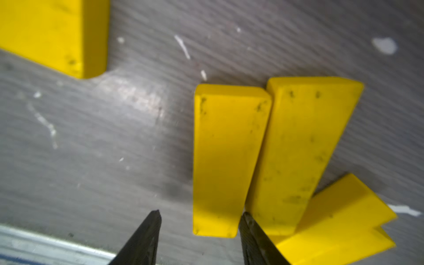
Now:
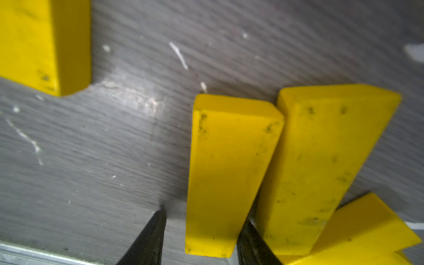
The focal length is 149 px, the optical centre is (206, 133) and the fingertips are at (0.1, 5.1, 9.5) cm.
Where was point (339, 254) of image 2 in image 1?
[323, 231]
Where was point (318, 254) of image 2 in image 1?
[303, 232]
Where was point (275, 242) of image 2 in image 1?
[263, 220]
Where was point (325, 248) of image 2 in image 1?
[309, 226]
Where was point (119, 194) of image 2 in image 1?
[125, 177]
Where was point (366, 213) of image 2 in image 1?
[346, 191]
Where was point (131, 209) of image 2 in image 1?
[136, 192]
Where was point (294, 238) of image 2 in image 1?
[280, 217]
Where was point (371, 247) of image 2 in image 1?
[351, 223]
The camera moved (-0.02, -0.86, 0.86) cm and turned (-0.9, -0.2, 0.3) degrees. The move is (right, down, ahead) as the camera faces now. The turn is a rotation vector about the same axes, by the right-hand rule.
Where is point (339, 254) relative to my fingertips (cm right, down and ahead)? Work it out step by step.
Match in image 1: (323, 231)
Lens distortion: small
Without the rotation = (323, 231) rotated by (0.9, 0.2, -0.3) degrees = (323, 227)
Disparity in y = 227 - 254 = -27 px
Pixels from centre = 227 - 133 = 94 px
Depth = (focal length * move down - pixels from centre * move ahead) / disparity = (149 * (-0.86) - 94 * 0.86) / (-27) = (-128.14 - 80.84) / (-27) = -208.98 / (-27) = 7.7 cm
Right of the camera ~ 7.0 cm
Down from the camera ~ 5.9 cm
From the fingertips = (right, down, depth) - fingertips = (7.0, 5.9, 7.7) - (0.1, 5.1, 9.5) = (6.9, 0.8, -1.8) cm
Between the fingers? no
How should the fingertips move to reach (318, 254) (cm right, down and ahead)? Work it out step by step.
Match in image 1: (303, 232)
Lens distortion: small
Without the rotation = (303, 232) rotated by (0.9, 0.2, -0.3) degrees = (303, 228)
Disparity in y = 228 - 254 = -26 px
Pixels from centre = 228 - 133 = 95 px
Depth = (focal length * move down - pixels from centre * move ahead) / disparity = (149 * (-0.86) - 95 * 0.86) / (-26) = (-128.14 - 81.7) / (-26) = -209.84 / (-26) = 8.1 cm
Right of the camera ~ 6.1 cm
Down from the camera ~ 6.2 cm
From the fingertips = (right, down, depth) - fingertips = (6.1, 6.2, 8.1) - (0.1, 5.1, 9.5) = (6.0, 1.1, -1.4) cm
Between the fingers? no
